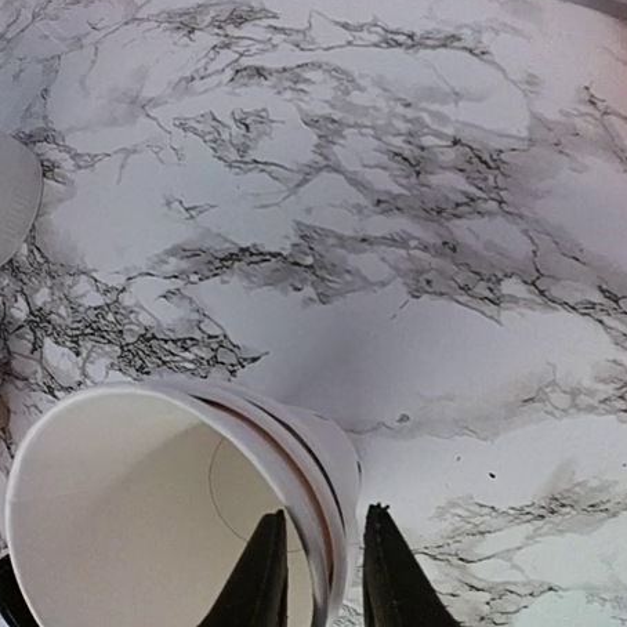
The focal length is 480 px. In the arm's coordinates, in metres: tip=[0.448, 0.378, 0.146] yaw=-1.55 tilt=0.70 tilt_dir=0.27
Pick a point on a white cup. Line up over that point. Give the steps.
White cup: at (142, 482)
Where the gripper would land: (325, 533)
Error right in the picture: about -0.071 m
Error up in the picture: about -0.001 m
Picture right, in the arm's axes = (cos(yaw), sin(yaw)) = (cos(-1.55), sin(-1.55)) = (0.021, -1.000)
Picture up, in the arm's axes = (-sin(yaw), cos(yaw)) = (1.000, 0.021)
Move = error right * picture right + error up * picture up = -0.071 * (0.021, -1.000) + (-0.001) * (1.000, 0.021) = (-0.002, 0.071) m
Goal = tip + move = (0.448, 0.378) + (-0.002, 0.071) = (0.446, 0.449) m
Distance to move = sqrt((-0.002)^2 + 0.071^2) = 0.071 m
Lined up to begin with (within 0.02 m)? 0.071 >= 0.02, so no
